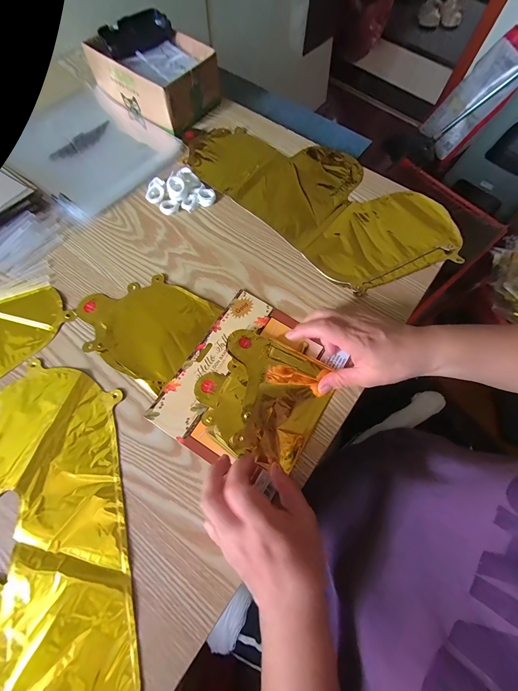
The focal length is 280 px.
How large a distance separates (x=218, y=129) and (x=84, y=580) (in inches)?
24.82

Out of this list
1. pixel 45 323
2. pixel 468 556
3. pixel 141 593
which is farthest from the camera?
pixel 45 323

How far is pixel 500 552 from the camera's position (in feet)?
0.563

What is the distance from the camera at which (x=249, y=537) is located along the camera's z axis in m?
0.216

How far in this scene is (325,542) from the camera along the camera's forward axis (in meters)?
0.332

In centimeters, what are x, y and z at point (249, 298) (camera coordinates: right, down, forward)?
(-1.2, -6.0, 36.4)

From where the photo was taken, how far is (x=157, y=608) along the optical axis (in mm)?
250

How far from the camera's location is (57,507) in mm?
276

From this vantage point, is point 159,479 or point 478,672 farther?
point 159,479

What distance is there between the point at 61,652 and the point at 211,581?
0.442 feet

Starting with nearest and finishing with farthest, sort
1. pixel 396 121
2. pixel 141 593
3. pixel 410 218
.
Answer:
pixel 141 593 < pixel 410 218 < pixel 396 121

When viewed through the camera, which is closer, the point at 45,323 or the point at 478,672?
the point at 478,672

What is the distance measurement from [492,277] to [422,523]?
0.684 m

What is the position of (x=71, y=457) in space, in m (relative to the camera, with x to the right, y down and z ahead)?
(-0.196, 0.118, 0.295)

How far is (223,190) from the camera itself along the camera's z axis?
43.6cm

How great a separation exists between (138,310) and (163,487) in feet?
0.689

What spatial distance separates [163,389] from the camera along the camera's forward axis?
0.321 metres

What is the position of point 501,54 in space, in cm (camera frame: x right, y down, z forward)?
(115.9, -138.9, 134.4)

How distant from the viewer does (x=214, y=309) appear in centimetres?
35.8

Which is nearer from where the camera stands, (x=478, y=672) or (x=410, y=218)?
(x=478, y=672)

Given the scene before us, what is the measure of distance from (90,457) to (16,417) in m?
0.099

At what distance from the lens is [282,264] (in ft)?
1.272

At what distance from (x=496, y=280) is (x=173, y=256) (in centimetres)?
73.9
